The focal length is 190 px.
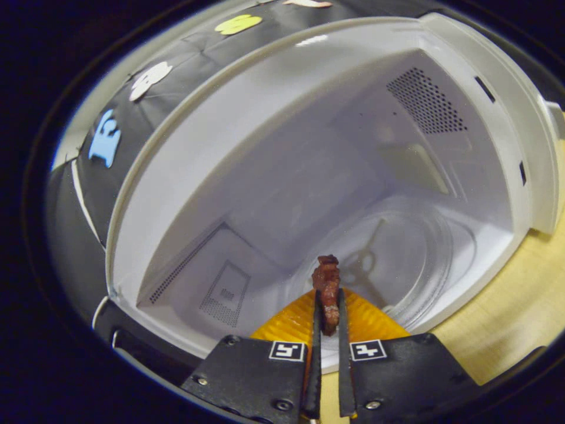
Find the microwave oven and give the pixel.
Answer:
[473,117]

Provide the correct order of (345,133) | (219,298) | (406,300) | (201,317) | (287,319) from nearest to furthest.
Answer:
1. (287,319)
2. (406,300)
3. (201,317)
4. (219,298)
5. (345,133)

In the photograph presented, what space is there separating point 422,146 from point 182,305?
0.299 meters

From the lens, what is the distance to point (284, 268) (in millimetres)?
349

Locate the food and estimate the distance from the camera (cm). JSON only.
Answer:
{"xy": [326, 283], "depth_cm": 13.4}

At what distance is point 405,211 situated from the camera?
21.4cm

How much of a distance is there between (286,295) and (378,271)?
0.530 ft

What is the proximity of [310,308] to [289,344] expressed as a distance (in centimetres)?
4.7

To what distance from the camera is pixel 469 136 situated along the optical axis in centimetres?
6.6

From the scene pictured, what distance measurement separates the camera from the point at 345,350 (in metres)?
0.060

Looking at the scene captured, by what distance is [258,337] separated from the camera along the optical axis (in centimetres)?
7.6

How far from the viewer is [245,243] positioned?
345 mm

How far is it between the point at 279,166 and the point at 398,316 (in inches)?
11.35

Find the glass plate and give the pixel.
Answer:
(414,247)

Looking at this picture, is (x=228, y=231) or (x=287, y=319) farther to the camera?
(x=228, y=231)

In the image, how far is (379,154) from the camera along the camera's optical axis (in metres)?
0.232

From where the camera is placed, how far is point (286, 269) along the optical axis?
34.8 centimetres

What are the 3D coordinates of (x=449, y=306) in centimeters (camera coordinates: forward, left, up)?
(8.9, -13.0, -9.0)

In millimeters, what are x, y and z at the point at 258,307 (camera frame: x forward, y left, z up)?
(250, 44, -159)

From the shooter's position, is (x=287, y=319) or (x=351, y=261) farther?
(x=351, y=261)
